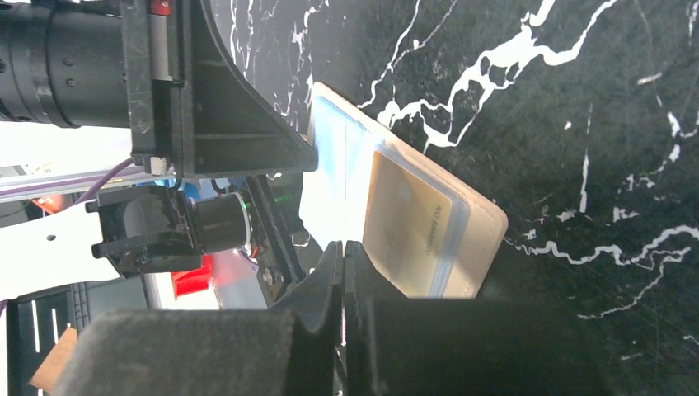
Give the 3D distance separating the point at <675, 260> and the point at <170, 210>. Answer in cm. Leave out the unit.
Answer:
36.5
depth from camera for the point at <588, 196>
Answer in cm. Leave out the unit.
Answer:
10.6
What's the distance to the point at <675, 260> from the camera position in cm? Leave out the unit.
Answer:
9.1
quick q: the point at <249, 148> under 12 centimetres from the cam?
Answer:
nope
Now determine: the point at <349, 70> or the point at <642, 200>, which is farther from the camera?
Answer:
point at <349, 70>
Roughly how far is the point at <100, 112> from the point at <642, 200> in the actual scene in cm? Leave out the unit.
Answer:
22.5
